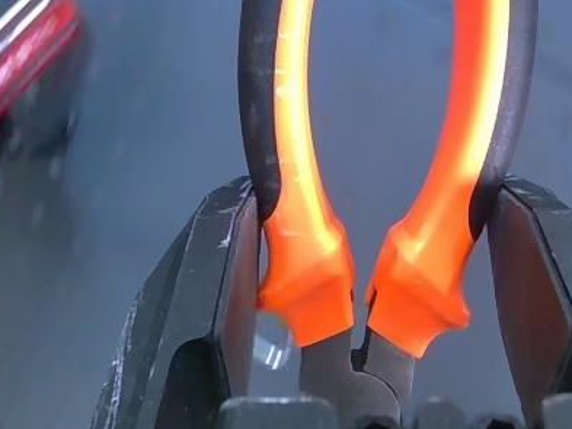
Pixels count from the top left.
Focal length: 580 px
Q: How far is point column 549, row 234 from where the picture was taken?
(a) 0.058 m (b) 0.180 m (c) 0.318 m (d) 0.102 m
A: (d) 0.102 m
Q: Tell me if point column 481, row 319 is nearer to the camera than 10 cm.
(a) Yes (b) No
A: (b) No
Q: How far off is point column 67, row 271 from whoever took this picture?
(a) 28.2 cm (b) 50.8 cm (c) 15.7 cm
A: (a) 28.2 cm
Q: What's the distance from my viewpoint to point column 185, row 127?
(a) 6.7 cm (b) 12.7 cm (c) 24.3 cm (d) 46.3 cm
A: (c) 24.3 cm
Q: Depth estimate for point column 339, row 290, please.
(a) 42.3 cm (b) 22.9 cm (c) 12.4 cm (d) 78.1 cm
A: (c) 12.4 cm
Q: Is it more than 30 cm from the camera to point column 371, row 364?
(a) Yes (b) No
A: (b) No
